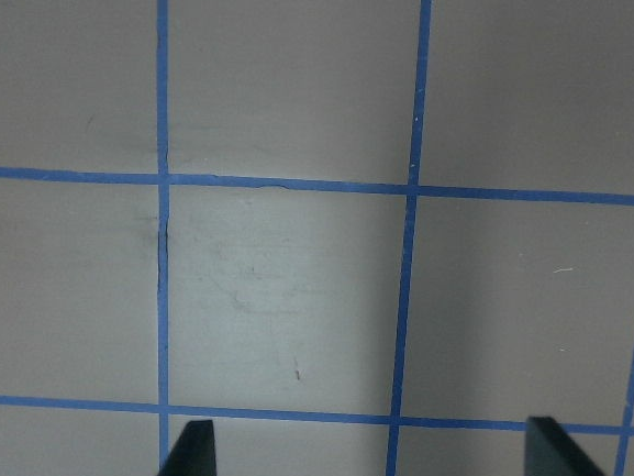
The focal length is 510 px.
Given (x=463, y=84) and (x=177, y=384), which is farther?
(x=177, y=384)

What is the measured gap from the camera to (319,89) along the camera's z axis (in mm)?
477

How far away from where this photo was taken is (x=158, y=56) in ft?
1.568

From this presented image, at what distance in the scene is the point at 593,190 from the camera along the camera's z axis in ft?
1.581

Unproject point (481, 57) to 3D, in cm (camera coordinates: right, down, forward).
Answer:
(15.2, -16.6, 46.8)

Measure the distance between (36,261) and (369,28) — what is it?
394mm

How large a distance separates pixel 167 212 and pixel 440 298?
0.921 ft

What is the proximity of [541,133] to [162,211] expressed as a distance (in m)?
0.370

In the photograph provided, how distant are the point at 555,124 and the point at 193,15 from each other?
0.351 metres

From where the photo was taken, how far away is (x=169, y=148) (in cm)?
49.0

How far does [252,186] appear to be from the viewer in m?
0.492

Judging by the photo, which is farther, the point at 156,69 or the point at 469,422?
the point at 469,422

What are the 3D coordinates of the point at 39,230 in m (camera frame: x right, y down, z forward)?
(-0.273, -0.007, 0.506)

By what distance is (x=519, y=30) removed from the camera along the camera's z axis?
1.520 feet

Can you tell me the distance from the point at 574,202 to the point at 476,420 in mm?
240

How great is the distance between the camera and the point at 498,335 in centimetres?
50.6

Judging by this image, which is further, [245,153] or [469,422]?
[469,422]

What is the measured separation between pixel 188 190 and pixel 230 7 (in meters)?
0.173

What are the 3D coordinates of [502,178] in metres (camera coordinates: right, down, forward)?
(0.178, -0.057, 0.483)

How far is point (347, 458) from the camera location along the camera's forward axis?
531 mm

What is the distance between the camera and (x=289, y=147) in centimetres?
48.6
